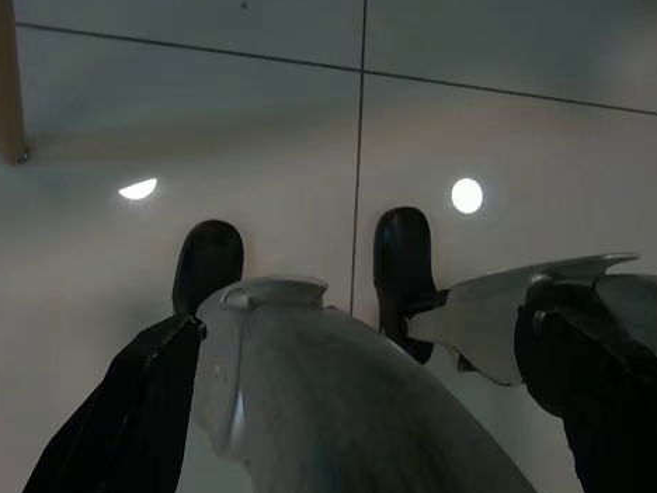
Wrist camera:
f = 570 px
Operator: I'd like the distance from the camera to the surface at (434,93). Give it in millimetres. Leave out the unit.
Robot: 701
Operator: The surface at (270,80) — depth? Give it in millimetres. Leave out the unit.
Robot: 633
Operator: how far away is the surface at (77,322) from the camera in this shot
Give it in millimetres. Leave out the unit.
Robot: 568
Operator: Estimate the real-world distance between the surface at (473,177) and the surface at (549,363). Give it in millimetres. Leave out the unit.
Robot: 631
